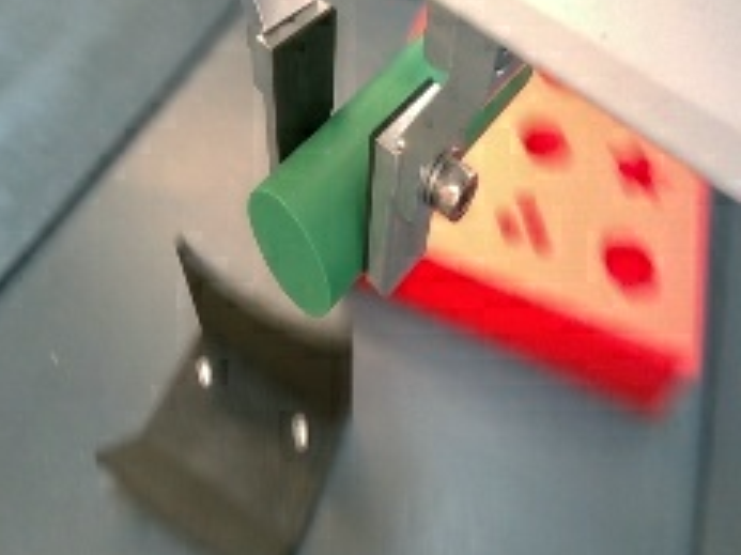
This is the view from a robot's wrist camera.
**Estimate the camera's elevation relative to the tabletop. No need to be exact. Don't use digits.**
Thirty-one centimetres.

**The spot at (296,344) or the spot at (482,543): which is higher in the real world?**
The spot at (296,344).

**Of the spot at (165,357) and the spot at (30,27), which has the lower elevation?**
The spot at (165,357).

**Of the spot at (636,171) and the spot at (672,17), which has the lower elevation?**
The spot at (636,171).

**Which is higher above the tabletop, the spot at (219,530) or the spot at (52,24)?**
The spot at (52,24).

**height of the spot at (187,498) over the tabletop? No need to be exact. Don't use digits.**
Three centimetres.

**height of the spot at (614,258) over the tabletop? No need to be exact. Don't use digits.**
Five centimetres.

